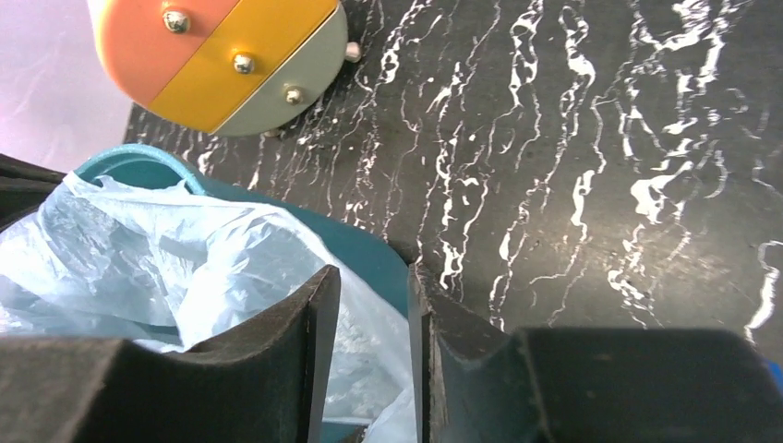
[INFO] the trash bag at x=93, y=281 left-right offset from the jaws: Left 20.1 centimeters.
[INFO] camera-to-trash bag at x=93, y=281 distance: 27.8 centimeters.
